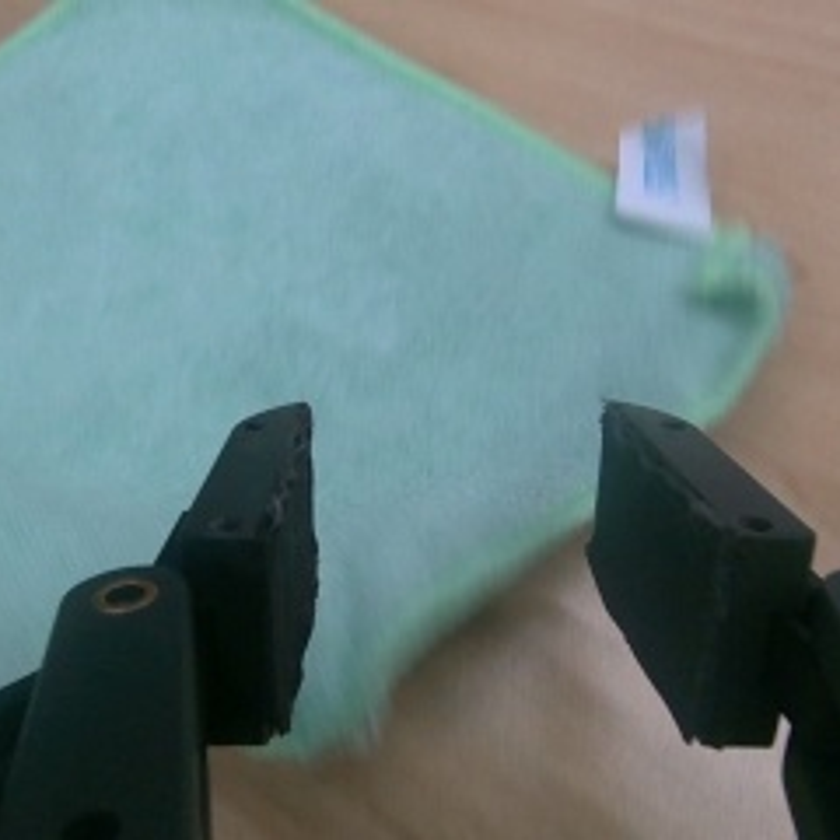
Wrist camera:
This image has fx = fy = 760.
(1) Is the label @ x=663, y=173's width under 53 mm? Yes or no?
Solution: Yes
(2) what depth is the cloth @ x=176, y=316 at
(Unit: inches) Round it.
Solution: 8 in or so.
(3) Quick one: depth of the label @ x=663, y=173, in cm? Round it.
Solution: Somewhere near 20 cm.
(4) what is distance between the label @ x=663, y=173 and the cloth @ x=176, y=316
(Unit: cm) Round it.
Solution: That's roughly 13 cm.
